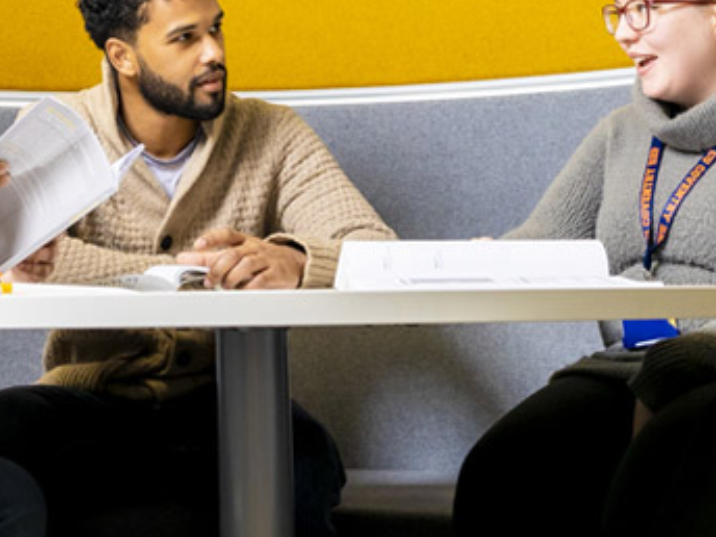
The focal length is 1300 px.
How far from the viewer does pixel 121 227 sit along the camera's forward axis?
5.73 ft

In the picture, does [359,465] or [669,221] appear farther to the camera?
[359,465]

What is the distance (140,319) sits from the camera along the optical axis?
0.75 meters

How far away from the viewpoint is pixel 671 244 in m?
1.59

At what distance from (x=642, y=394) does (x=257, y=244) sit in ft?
1.46

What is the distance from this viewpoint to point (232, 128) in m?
1.84

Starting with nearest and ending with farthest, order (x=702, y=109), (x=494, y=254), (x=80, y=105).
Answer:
(x=494, y=254) < (x=702, y=109) < (x=80, y=105)

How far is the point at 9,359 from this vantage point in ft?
6.52

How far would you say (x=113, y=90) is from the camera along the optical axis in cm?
183

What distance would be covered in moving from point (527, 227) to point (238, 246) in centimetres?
49

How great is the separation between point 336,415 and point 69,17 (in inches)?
30.8

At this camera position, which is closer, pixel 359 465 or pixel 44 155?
pixel 44 155

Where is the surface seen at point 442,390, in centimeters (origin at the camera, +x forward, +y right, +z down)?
(197, 13, 19)

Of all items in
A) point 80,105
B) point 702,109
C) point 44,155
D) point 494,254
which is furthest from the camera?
point 80,105

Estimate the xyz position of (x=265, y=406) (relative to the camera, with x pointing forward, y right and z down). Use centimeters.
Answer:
(111, -8, 12)

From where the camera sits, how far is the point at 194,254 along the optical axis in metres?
1.40

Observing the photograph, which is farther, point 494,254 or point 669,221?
point 669,221

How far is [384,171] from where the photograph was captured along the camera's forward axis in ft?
6.84

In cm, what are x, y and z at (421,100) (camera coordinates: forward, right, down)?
(210, 10, -27)

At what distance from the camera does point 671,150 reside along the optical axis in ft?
5.44

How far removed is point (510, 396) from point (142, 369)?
24.0 inches

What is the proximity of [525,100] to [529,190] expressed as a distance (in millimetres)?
142

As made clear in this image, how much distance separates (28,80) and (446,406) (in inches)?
33.8
